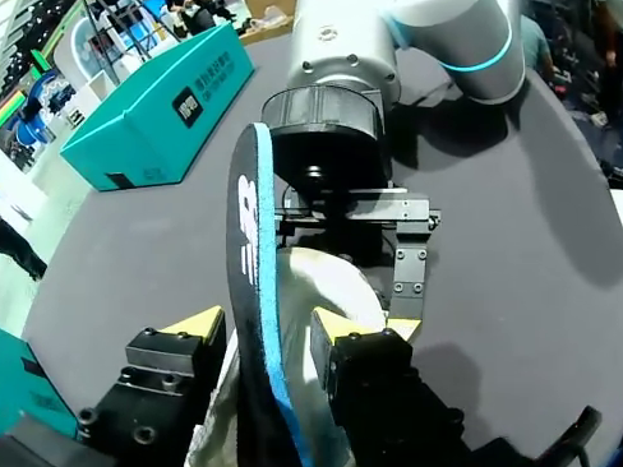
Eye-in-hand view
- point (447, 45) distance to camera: 6.5 inches
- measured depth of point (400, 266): 6.2 inches
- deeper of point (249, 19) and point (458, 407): point (249, 19)
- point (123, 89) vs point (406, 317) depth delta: 13.0 inches
